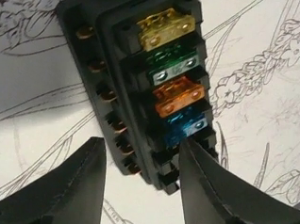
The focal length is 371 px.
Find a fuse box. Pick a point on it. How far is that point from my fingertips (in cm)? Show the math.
Where the fingertips would meet: at (130, 145), depth ≈ 15.0 cm
Fuse box: at (138, 62), depth ≈ 12.9 cm
Ahead = object depth - fingertip depth = 12.9 - 15.0 = -2.1 cm
Right of the fingertips ≈ 0.4 cm
Down from the fingertips ≈ -3.1 cm
Straight-line distance = sqrt(ahead^2 + right^2 + down^2) = sqrt((-2.1)^2 + 0.4^2 + (-3.1)^2) = 3.8 cm
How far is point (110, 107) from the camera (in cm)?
15.4
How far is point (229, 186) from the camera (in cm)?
9.2
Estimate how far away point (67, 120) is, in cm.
16.2
